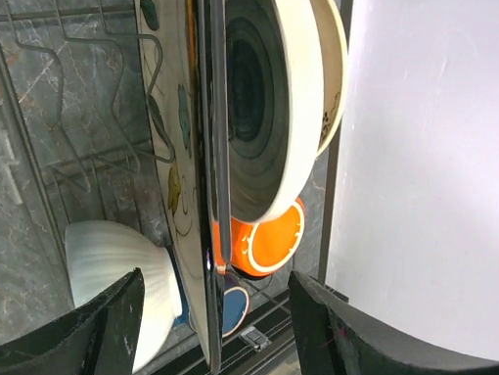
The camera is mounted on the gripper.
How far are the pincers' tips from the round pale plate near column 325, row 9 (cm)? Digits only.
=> 19.7
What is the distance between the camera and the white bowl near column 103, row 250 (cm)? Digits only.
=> 24.5
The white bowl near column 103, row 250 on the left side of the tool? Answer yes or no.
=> yes
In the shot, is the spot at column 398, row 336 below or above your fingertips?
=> below
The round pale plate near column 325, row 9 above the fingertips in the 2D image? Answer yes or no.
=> yes
